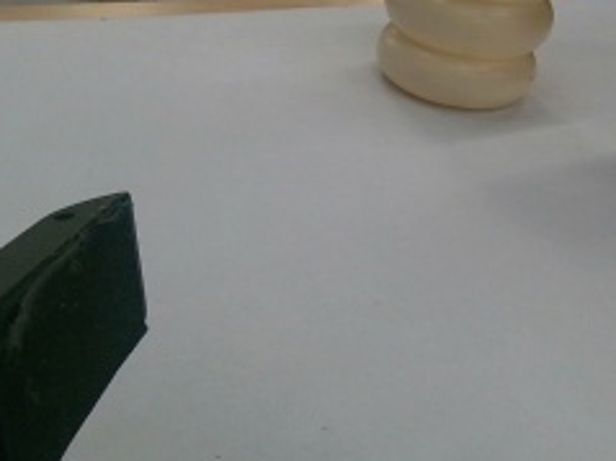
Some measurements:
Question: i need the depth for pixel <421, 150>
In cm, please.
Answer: Around 29.5 centimetres.

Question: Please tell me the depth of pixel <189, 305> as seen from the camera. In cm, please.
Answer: It's roughly 19.6 centimetres from the lens.

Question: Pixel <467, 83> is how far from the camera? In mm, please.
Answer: About 318 millimetres.

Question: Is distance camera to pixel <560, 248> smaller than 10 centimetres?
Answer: No

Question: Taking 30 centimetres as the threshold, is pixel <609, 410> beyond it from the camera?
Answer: No

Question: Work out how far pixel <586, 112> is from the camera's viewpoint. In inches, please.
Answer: Depth: 14.1 inches.

